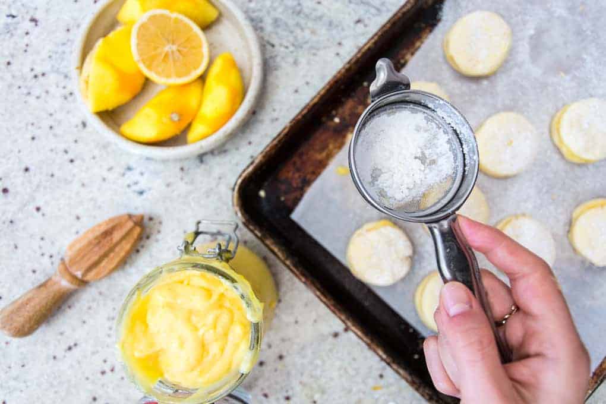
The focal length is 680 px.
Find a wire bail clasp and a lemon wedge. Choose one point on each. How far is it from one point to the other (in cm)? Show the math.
Wire bail clasp: at (220, 245), depth ≈ 41.7 cm
Lemon wedge: at (218, 98), depth ≈ 47.4 cm
Gap in the image plane ≈ 9.9 cm
Depth gap = 47.4 - 41.7 = 5.7 cm
Distance = √(gap in the image plane² + depth gap²) = √(9.9² + 5.7²) = 11.4 cm
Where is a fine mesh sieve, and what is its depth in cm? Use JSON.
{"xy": [419, 170], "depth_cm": 40.2}
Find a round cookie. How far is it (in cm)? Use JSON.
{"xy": [477, 43], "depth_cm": 47.4}
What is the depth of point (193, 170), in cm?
50.4
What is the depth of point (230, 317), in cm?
40.5
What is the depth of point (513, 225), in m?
0.470
